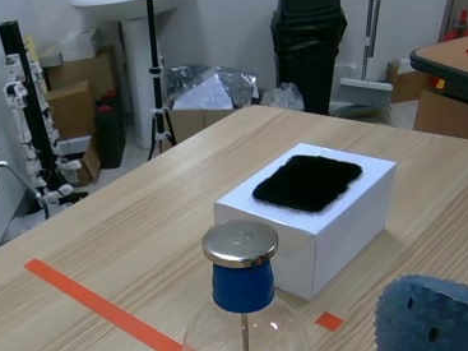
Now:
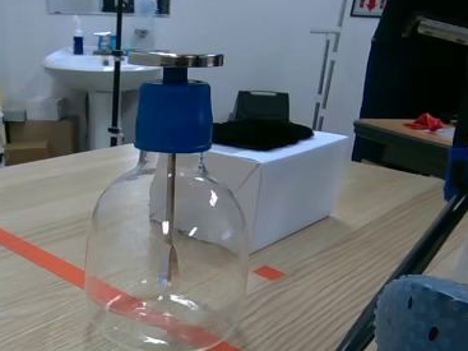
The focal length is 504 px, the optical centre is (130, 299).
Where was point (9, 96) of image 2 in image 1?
[41, 40]
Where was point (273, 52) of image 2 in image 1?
out of view
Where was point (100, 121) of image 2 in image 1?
[137, 50]
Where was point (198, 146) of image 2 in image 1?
[265, 301]
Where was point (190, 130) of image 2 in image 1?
[258, 294]
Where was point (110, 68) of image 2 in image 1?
out of view
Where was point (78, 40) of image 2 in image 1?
out of view
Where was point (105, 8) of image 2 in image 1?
out of view
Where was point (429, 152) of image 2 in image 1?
out of view
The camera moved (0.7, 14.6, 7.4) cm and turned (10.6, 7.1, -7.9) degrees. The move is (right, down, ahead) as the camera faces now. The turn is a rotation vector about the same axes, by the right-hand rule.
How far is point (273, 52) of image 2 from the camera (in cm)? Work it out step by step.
In image 1: out of view, so can't triangulate
Depth: about 259.6 cm
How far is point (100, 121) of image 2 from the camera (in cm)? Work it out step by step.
In image 1: (137, 50)
Lens distortion: small
With the camera's turn undone = (137, 50) rotated by (-10.6, -7.1, 7.9) degrees = (102, 156)
Parallax in y = 156 - 121 = 35 px
Pixels from centre = 156 - 299 = -143 px
Depth = (focal length * move down - pixels from centre * move ahead) / parallax = (504 * 14.6 - (-143) * 7.4) / 35 = (7358.4 - (-1058.2)) / 35 = 8416.6 / 35 = 240.5 cm
